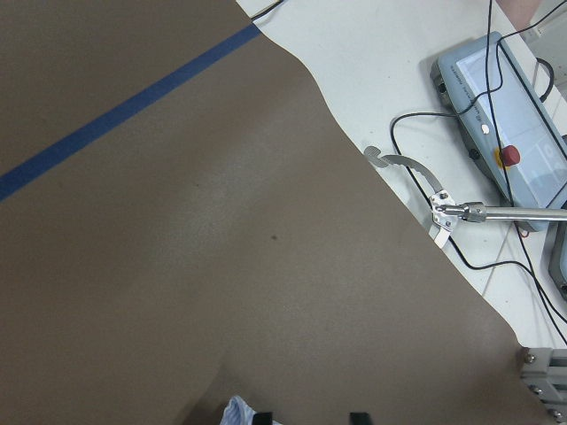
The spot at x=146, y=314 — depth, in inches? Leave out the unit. 8.7
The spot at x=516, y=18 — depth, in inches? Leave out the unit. 33.8
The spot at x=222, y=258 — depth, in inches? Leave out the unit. 10.0
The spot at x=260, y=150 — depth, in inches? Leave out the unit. 11.4
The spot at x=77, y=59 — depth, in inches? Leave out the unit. 9.5
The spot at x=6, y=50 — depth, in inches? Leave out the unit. 8.7
